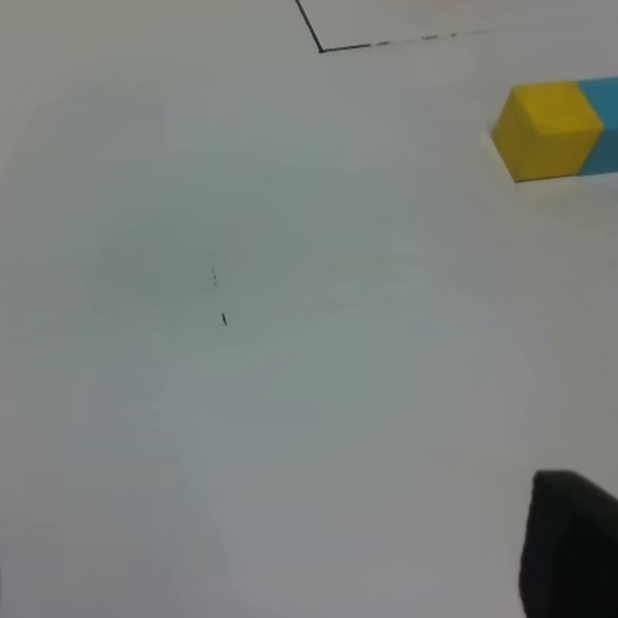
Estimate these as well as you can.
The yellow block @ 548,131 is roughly 6 cm across.
